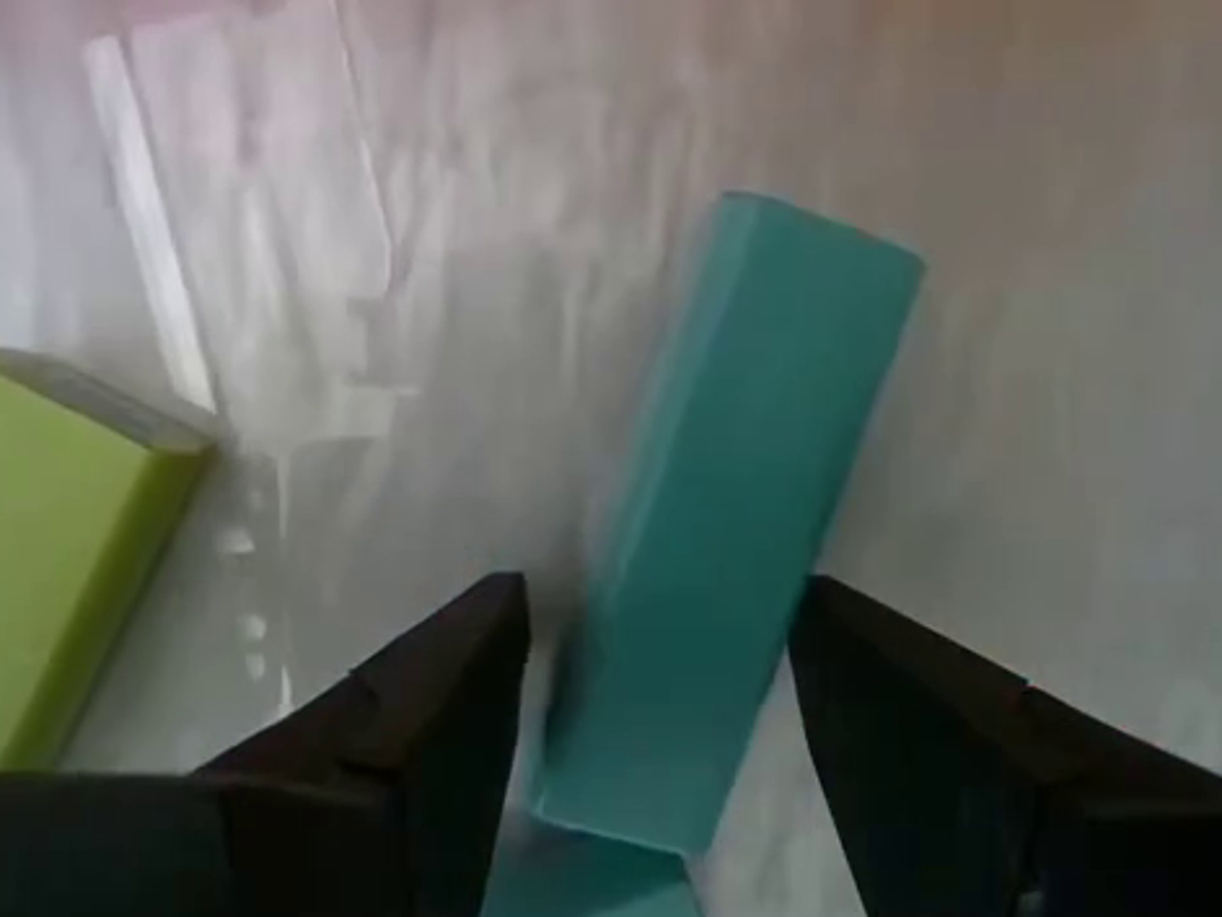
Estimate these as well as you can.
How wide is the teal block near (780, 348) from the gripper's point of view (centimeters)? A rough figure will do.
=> 2 cm
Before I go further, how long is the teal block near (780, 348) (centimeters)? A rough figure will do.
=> 7 cm
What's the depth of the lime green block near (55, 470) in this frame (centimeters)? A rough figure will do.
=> 9 cm
